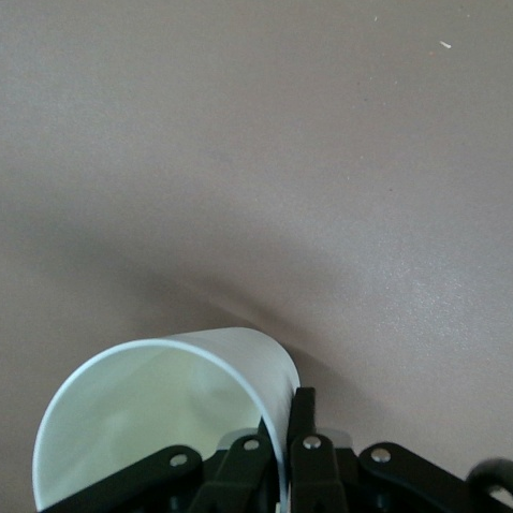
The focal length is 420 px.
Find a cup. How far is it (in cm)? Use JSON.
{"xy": [147, 395], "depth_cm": 17.9}
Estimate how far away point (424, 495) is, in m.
0.09
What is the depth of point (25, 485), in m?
0.20
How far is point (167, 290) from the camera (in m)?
0.21
